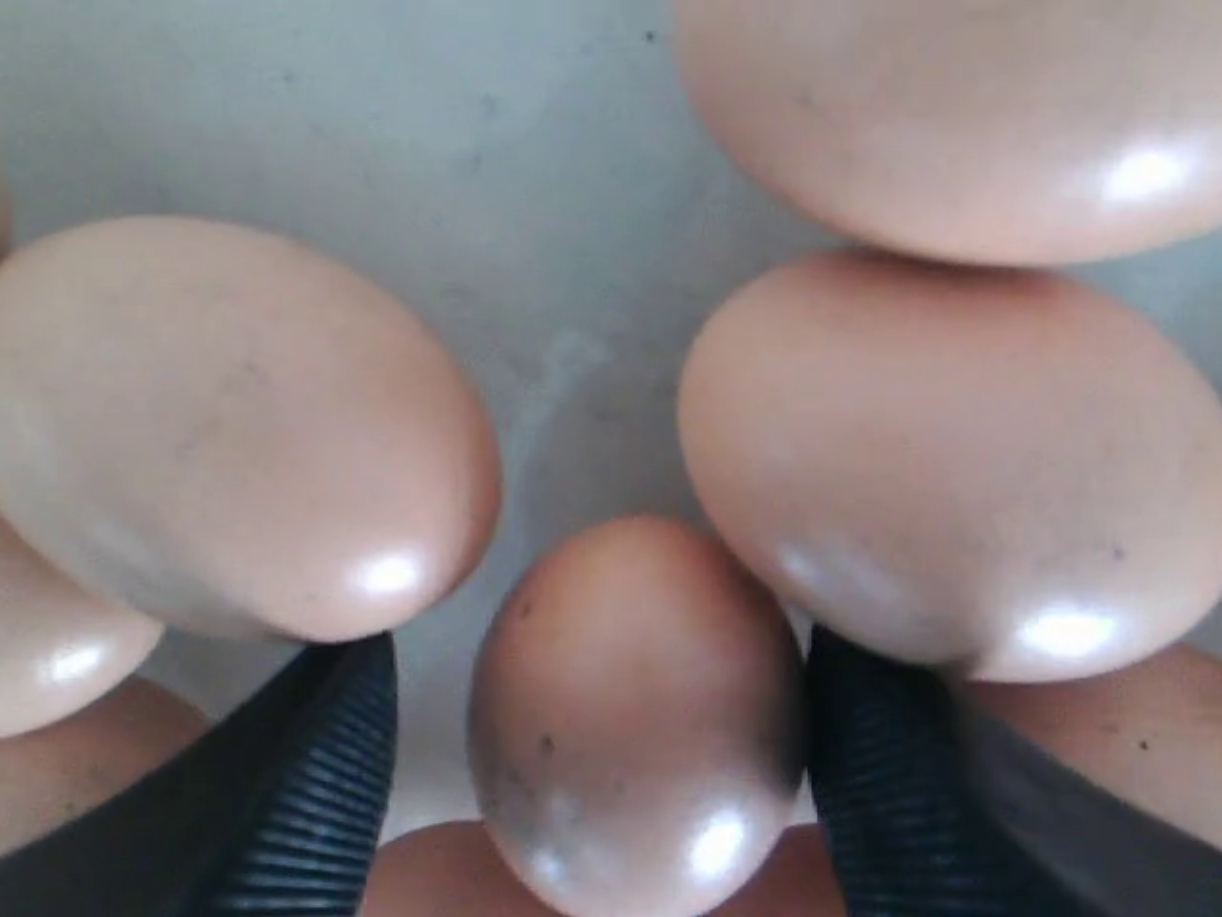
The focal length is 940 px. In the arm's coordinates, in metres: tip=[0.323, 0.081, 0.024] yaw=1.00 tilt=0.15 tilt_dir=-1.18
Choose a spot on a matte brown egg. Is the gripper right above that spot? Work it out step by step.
Matte brown egg: at (62, 768)
Spot straight below the gripper: (603, 669)
Gap right in the image ≈ -0.072 m
Gap up in the image ≈ -0.019 m
Image right, in the arm's axes = (cos(yaw), sin(yaw)) = (cos(1.00), sin(1.00)) = (0.540, 0.841)
Image up, in the arm's axes = (-sin(yaw), cos(yaw)) = (-0.841, 0.540)
Move = gap right × image right + gap up × image up = -0.072 × (0.540, 0.841) + (-0.019) × (-0.841, 0.540) = (-0.023, -0.071) m
Goal = tip + move = (0.323, 0.081) + (-0.023, -0.071) = (0.300, 0.010) m
Distance to move = √((-0.023)² + (-0.071)²) = 0.075 m
Lined up (within 0.02 m)? 0.075 ≥ 0.02, so no
